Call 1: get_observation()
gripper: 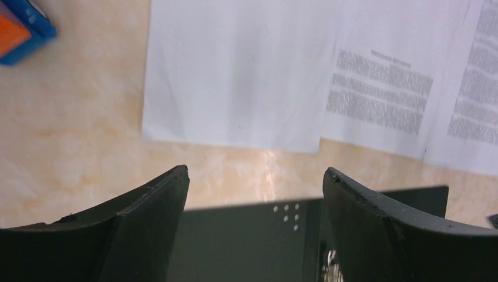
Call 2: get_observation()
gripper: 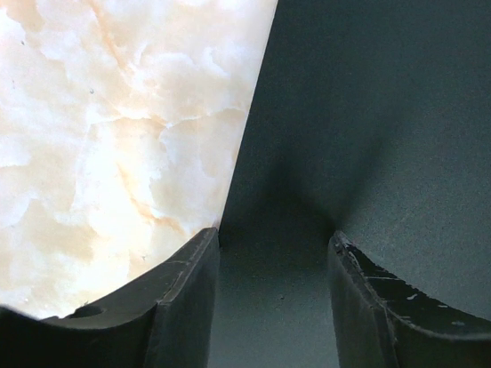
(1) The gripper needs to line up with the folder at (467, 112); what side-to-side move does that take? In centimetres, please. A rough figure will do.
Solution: Right by 7 centimetres
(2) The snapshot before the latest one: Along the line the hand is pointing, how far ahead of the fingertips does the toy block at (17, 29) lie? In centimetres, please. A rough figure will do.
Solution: About 10 centimetres
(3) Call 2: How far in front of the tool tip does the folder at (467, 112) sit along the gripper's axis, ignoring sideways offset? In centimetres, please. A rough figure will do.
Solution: About 3 centimetres
